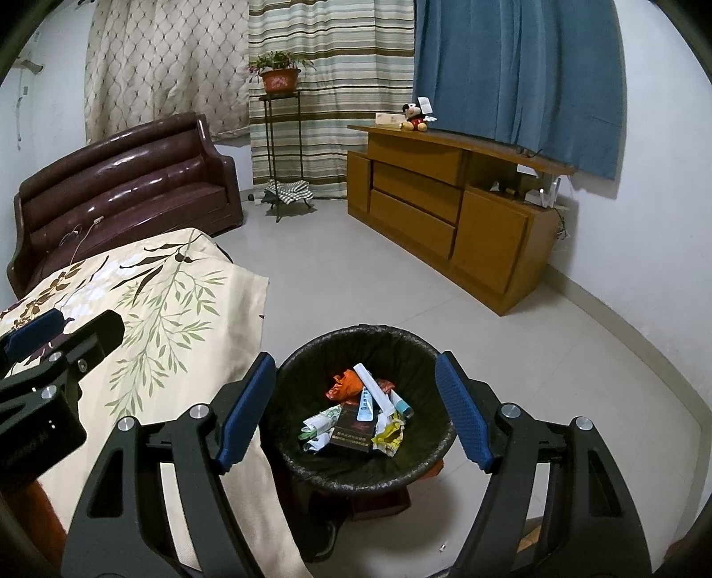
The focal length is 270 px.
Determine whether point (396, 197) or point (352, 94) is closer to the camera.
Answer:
point (396, 197)
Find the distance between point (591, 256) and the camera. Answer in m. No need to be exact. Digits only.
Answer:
1.0
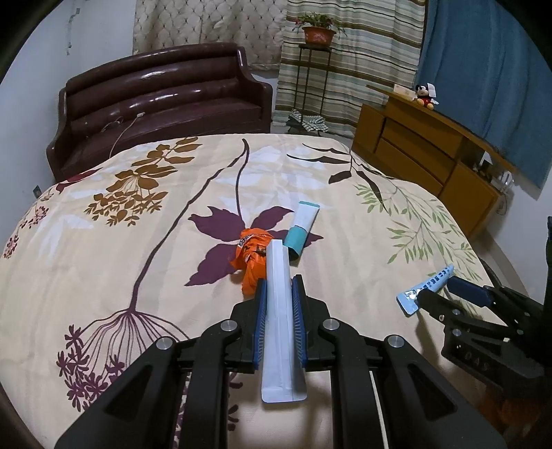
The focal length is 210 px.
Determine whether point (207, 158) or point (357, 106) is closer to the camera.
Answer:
point (207, 158)
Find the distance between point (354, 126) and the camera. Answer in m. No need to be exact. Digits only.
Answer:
1.9
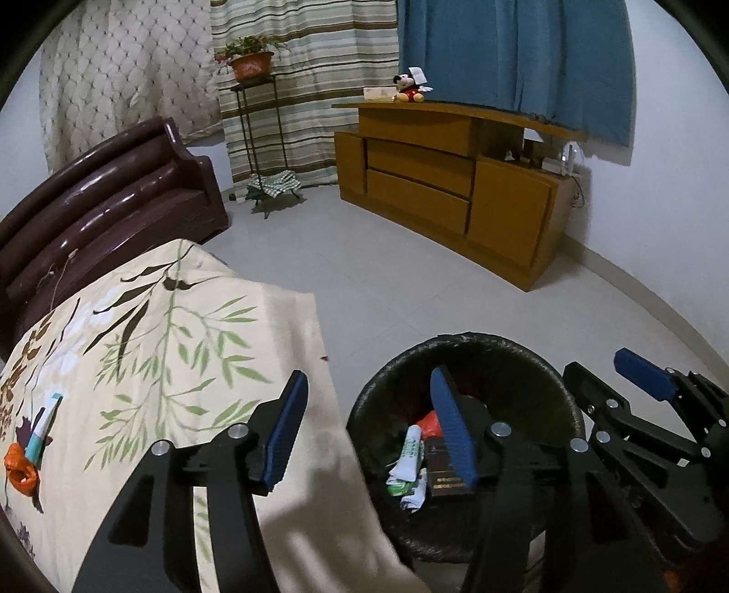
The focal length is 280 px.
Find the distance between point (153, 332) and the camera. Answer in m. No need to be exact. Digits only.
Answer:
0.2
